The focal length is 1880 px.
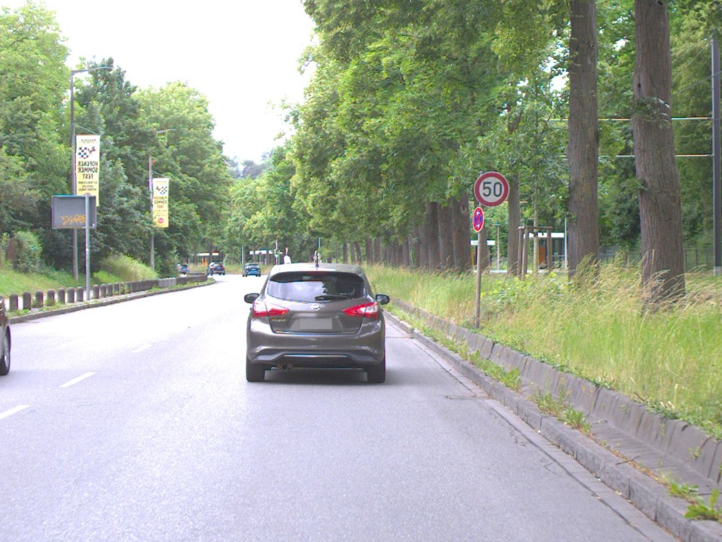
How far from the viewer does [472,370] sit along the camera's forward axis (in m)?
26.7

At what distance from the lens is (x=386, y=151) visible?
57.9 meters

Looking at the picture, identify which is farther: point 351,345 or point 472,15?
point 472,15

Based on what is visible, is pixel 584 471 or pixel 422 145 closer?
pixel 584 471

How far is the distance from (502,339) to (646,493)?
16156 millimetres

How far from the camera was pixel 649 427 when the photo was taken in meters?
14.6

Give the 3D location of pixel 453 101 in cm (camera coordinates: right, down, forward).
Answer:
(236, -428, 4783)

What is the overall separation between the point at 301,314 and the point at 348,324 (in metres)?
0.59

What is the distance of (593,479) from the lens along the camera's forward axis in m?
13.7

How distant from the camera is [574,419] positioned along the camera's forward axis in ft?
55.0

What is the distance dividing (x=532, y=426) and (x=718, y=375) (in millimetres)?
2387

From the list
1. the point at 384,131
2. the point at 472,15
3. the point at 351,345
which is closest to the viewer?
the point at 351,345

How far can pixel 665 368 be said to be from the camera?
15.8 meters

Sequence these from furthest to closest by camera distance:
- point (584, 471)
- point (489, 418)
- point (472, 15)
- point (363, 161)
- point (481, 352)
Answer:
1. point (363, 161)
2. point (472, 15)
3. point (481, 352)
4. point (489, 418)
5. point (584, 471)

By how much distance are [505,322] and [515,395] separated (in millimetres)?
10026

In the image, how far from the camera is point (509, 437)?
54.9ft

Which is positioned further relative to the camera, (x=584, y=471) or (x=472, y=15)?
(x=472, y=15)

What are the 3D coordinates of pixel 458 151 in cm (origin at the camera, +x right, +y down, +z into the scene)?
(289, -352, 5575)

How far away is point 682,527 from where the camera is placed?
10818 millimetres

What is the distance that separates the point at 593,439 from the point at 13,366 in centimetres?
1327

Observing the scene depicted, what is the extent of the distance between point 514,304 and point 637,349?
1592cm

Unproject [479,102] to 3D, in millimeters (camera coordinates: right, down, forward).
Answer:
(3337, -4710, 52982)

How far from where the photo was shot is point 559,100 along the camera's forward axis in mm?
41557
